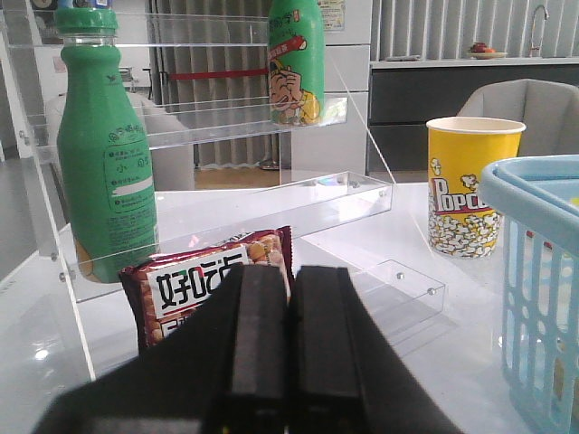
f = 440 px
<question>For the spot at pixel <96, 308> and the spot at pixel <67, 112>, which is farther from the camera?</question>
<answer>The spot at pixel <96, 308></answer>
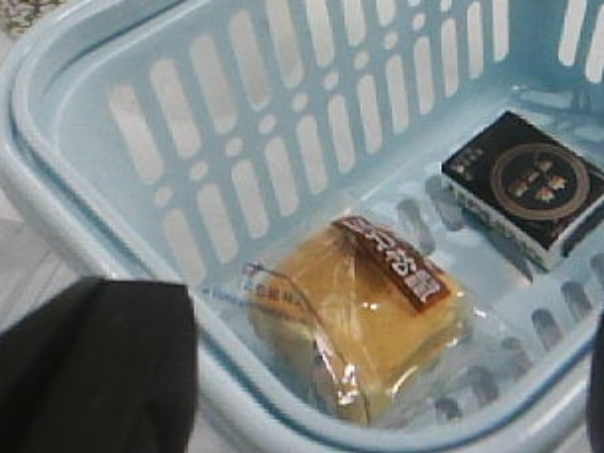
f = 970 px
<question>For the spot at pixel <111, 262> and the spot at pixel <319, 438>, which is farther from the camera?</question>
<answer>The spot at pixel <111, 262></answer>
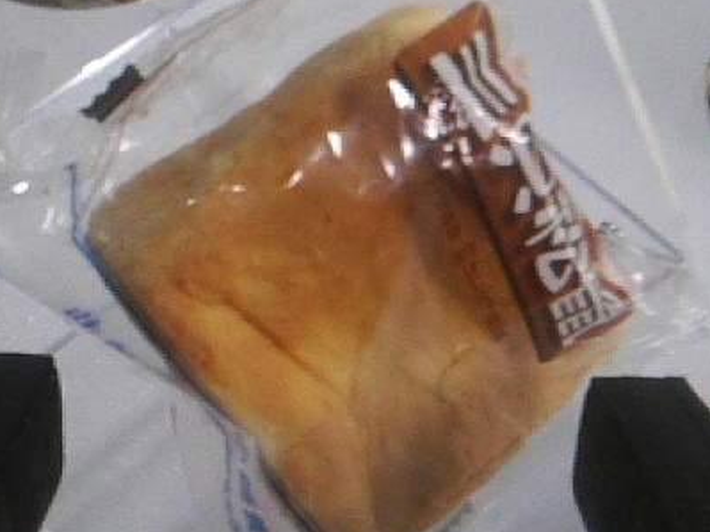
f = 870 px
<question>For the spot at pixel <691, 349> and the spot at pixel <513, 104>, which is farther from the camera?</question>
<answer>The spot at pixel <691, 349></answer>
